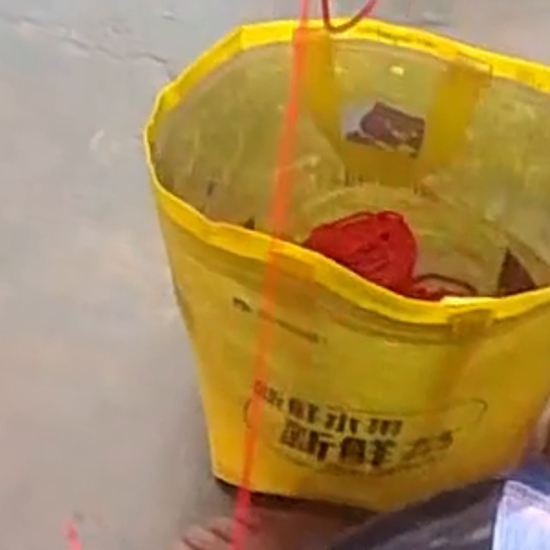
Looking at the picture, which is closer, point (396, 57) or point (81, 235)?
point (396, 57)

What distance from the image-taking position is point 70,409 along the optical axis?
81.3cm

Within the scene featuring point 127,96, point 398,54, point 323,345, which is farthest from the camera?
point 127,96

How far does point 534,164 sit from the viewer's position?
2.294ft

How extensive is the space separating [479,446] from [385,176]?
0.215 metres

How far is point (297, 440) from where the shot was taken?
0.682m

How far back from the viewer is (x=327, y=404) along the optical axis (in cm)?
64.2

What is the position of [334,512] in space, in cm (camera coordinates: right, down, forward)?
(3.9, 15.6, 74.8)

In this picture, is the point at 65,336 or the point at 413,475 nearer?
the point at 413,475

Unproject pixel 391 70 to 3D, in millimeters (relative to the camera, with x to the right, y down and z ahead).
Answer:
(73, -129, 699)

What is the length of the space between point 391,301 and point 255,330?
0.310ft

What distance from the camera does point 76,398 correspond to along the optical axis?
0.816 m

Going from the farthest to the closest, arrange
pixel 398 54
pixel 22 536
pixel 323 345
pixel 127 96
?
pixel 127 96 → pixel 22 536 → pixel 398 54 → pixel 323 345

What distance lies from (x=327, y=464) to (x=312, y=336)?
0.117 meters

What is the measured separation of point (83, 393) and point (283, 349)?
243 millimetres

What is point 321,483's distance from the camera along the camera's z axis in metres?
0.717

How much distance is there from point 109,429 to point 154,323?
84 millimetres

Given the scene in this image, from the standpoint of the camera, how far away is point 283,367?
0.638m

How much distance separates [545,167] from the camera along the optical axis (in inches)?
27.41

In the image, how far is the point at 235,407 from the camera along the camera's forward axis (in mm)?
706

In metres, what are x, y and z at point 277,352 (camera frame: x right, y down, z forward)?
(0.002, 0.043, 0.629)

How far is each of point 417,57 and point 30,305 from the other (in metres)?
0.363
